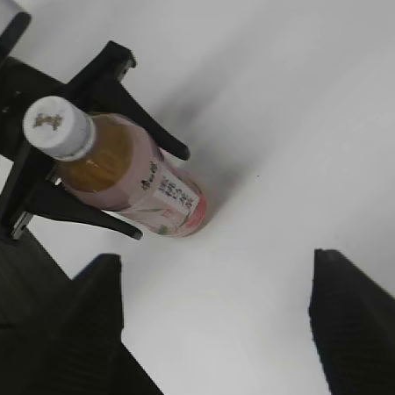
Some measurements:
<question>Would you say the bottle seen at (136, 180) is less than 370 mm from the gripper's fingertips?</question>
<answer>yep</answer>
